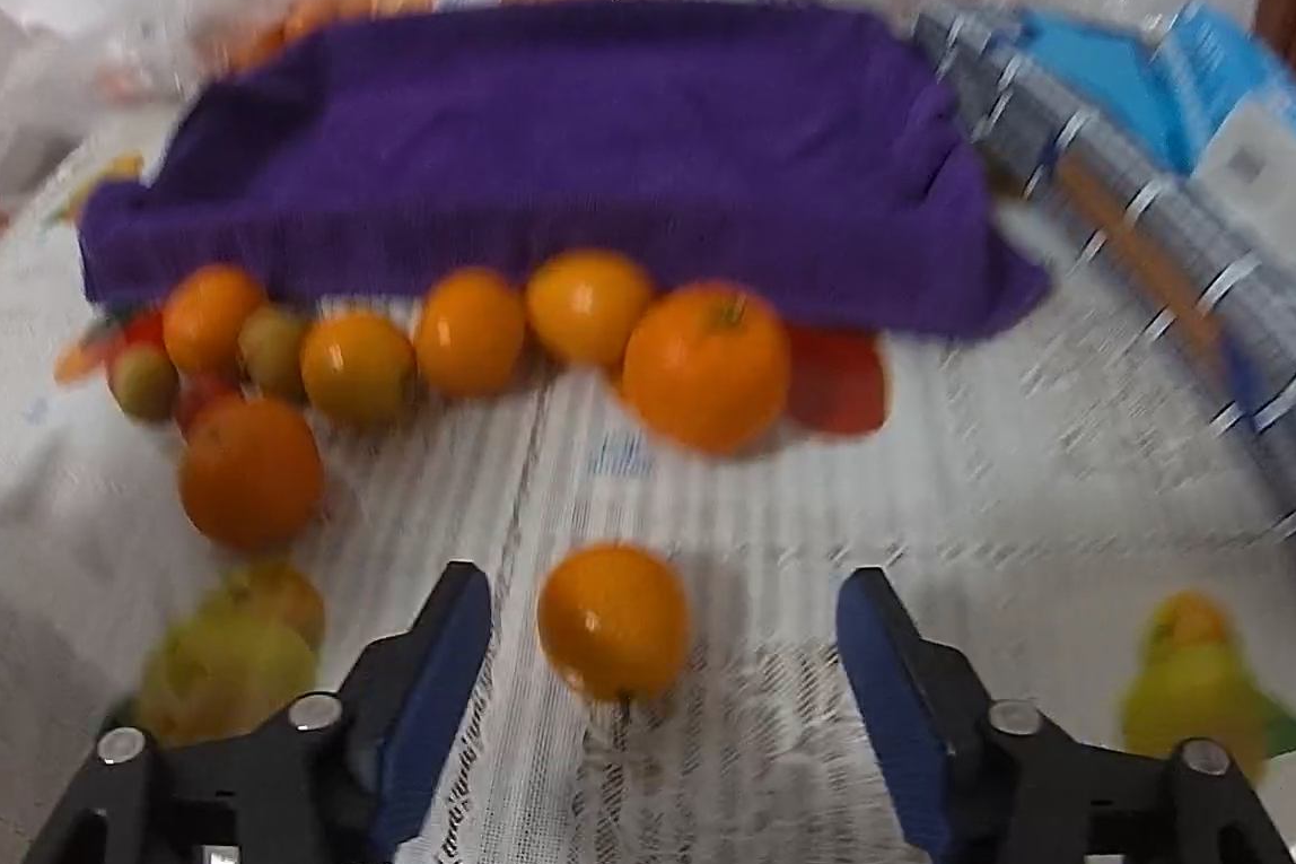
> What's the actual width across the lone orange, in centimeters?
3.1
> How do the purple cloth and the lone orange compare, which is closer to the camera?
lone orange
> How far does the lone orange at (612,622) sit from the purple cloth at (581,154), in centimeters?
20.7
